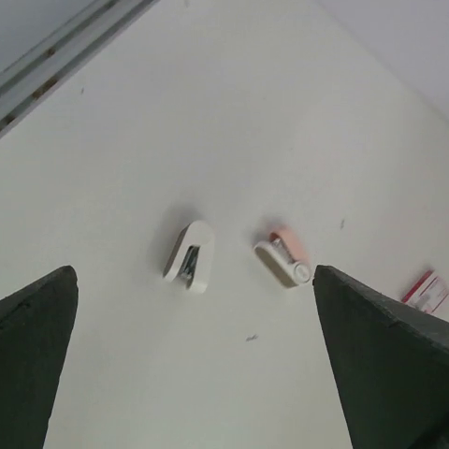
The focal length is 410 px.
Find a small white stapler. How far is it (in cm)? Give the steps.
Location: (188, 266)
Opposite edges: (184, 281), (208, 225)
Size in the image = √((208 - 184)² + (281 - 225)²) = 61 px
Physical size ≈ 6.0 cm
Depth = focal length × physical size / size in the image = 410 × 6.0 / 61 = 40.3 cm
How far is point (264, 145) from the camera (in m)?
0.481
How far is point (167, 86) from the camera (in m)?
0.454
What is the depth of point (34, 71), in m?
0.408
